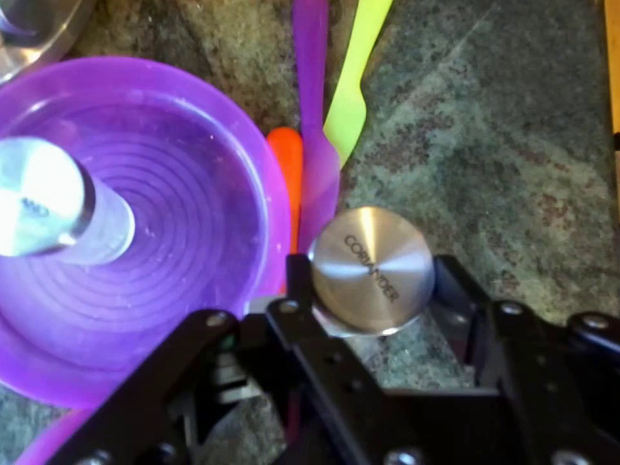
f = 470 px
1. I'm trying to tell which is farther from the camera, the spot at (522, 424) or the spot at (307, 193).
The spot at (307, 193).
2. In this picture, how far from the camera is the spot at (255, 178), in centimetres?
26.7 cm.
3. How far apart are the spot at (540, 411) and the spot at (577, 73) in real space, point to point, in centimetres?
30.8 cm.
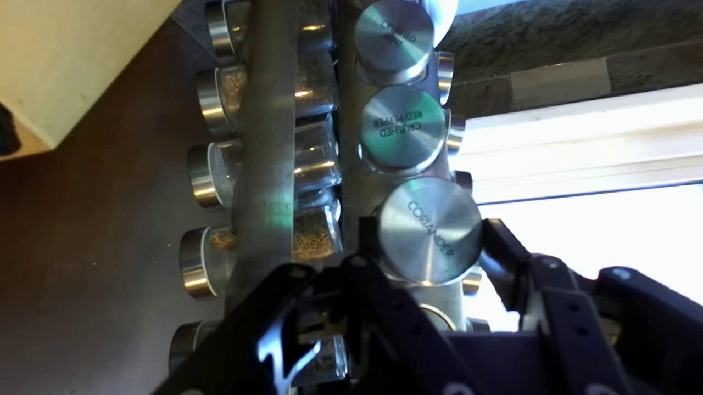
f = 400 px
4. I'm trying to tell which is farther from the camera, the spot at (275, 51) or the spot at (529, 235).
The spot at (529, 235).
5. In this picture, how far from the camera is the spot at (262, 255), in centimetres?
16.4 cm.
6. How far apart are the spot at (558, 169) and the spot at (453, 107) in real space, point to point, in centimetres?
13.6 cm.
